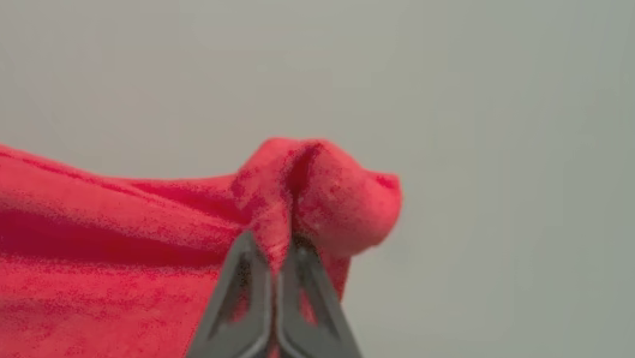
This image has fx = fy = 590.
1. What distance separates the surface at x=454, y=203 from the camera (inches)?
14.3 in
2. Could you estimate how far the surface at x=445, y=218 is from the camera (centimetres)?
36.5 cm
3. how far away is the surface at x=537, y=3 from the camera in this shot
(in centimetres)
38.5 cm
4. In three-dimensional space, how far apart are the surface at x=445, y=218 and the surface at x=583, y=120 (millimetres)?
100 mm
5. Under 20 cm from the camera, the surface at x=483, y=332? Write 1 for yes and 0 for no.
0
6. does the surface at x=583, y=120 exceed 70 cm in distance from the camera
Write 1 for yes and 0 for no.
0
